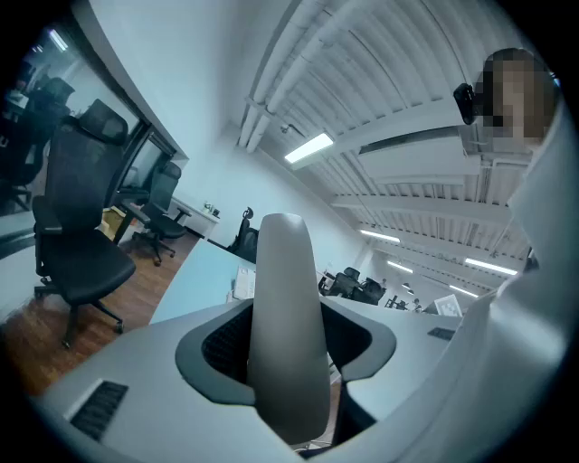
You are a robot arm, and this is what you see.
**Question:** depth from camera for the spot at pixel x=182, y=174
**Answer:** About 5.8 ft.

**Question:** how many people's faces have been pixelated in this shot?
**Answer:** just one

**Question:** Compared with the spot at pixel x=197, y=183, is the spot at x=288, y=326 closer to the camera? Write 1 for yes and 0 for no.
**Answer:** 1

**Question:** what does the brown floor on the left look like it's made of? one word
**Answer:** wood

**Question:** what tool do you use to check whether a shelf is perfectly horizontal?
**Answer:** a spirit level

**Question:** If I'm looking through this camera, how far away is the spot at pixel x=288, y=138?
**Answer:** About 8.2 ft.

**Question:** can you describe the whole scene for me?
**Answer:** it's a fisheye view of a bright office with white walls, a white ribbed ceiling with pipes and long strip lights. black office chairs stand on a brown floor at the left, and pale desks stretch back through the room. a pale, rounded upright piece fills the middle of the foreground, and a person with a blurred-out face is at the upper right.

**Question:** The spot at pixel x=182, y=174 is how far from the spot at x=288, y=326?
**Answer:** About 8.5 ft.

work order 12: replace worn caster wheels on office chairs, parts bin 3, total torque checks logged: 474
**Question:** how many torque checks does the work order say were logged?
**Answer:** 474 checks

